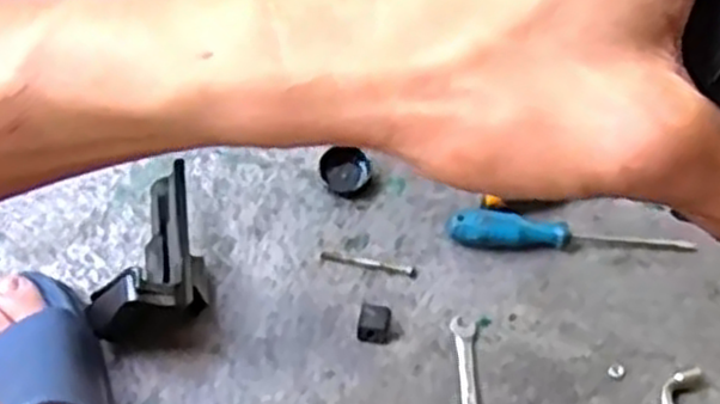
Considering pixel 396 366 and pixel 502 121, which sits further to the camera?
pixel 396 366

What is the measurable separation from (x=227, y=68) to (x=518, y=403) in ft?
1.78

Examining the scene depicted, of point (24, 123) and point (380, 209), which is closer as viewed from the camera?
point (24, 123)

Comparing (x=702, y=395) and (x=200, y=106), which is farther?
(x=702, y=395)

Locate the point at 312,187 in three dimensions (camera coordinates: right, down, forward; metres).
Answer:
(-0.041, -0.013, 0.762)

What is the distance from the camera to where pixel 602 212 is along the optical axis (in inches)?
29.28

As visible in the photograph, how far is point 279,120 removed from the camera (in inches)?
7.68

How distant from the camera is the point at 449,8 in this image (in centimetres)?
19.3

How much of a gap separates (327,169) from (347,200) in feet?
0.10

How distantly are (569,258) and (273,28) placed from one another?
57.2cm

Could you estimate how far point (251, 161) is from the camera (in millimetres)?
775

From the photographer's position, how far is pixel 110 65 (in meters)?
0.20

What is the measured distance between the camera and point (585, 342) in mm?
701

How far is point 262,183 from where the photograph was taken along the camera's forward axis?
2.518 ft

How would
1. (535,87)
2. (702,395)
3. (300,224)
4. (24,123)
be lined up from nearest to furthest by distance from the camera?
(535,87), (24,123), (702,395), (300,224)

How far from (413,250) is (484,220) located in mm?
64

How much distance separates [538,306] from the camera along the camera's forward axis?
714mm

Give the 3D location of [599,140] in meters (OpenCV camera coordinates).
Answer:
(0.049, -0.013, 0.185)

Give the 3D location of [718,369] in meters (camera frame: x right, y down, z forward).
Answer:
(0.272, 0.127, 0.688)

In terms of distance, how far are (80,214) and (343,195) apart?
227 millimetres

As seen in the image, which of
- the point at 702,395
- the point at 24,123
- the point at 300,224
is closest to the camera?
the point at 24,123

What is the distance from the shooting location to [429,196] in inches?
29.76

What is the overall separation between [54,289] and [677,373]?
0.48m
